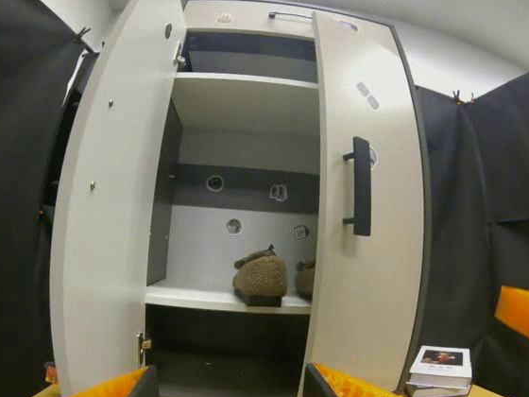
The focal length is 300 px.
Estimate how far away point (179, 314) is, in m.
0.714
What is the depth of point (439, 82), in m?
1.149
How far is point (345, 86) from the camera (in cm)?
36.9
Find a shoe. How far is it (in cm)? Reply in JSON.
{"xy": [259, 282], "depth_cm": 42.2}
